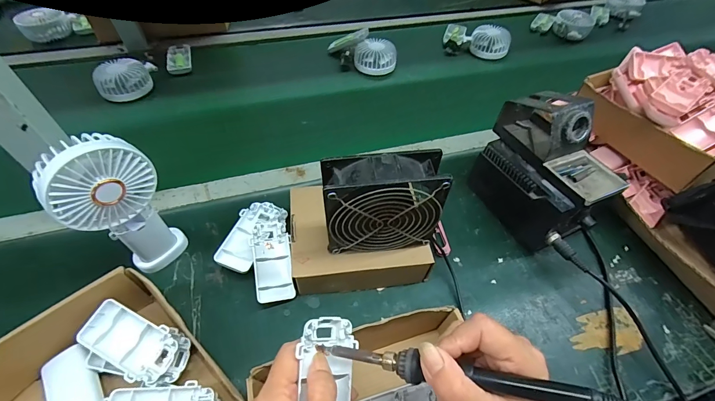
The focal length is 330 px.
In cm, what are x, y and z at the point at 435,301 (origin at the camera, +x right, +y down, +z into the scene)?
(9.6, 12.4, 41.1)

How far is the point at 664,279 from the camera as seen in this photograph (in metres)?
0.44

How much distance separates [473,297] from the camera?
0.41 m

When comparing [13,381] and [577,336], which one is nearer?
[13,381]

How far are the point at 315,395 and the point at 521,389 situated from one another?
13.7cm

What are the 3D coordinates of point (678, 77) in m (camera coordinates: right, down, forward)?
(0.473, -0.181, 0.490)

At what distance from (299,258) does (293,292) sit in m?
0.05

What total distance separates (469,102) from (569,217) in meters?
0.37

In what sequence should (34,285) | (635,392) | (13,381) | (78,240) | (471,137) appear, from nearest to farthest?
(13,381) < (635,392) < (34,285) < (78,240) < (471,137)

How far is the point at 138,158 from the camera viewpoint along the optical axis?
0.31 m

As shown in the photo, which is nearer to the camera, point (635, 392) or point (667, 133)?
point (635, 392)

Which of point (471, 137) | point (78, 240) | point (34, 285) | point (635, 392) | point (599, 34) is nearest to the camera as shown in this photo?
point (635, 392)

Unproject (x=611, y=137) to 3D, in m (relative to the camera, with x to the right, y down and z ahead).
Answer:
(0.409, -0.101, 0.535)

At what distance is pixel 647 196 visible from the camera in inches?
20.06

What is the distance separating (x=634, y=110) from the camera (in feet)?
1.57

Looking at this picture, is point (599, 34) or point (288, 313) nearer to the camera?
point (288, 313)

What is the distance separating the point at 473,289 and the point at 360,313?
0.476 feet

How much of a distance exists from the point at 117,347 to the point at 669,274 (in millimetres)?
661

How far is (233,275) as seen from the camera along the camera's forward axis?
0.41m

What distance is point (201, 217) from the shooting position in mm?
462

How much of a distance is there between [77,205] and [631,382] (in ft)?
1.91

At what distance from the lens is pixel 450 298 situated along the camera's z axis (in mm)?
415

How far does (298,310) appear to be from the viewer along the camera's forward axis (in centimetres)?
39.4
